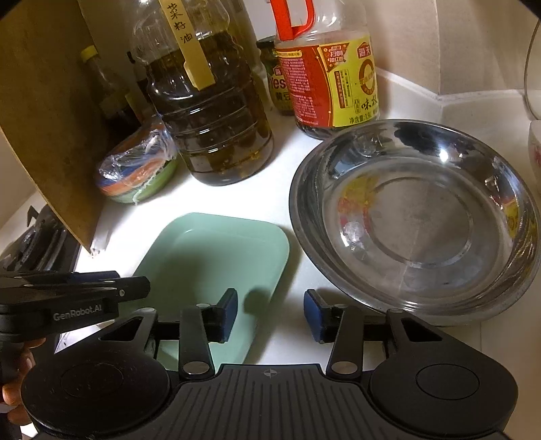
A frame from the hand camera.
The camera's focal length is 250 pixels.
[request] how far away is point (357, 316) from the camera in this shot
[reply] 8.5 centimeters
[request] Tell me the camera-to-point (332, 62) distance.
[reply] 20.4 centimeters
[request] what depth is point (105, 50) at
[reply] 31.3 centimeters
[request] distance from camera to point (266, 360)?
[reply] 15.3 centimeters
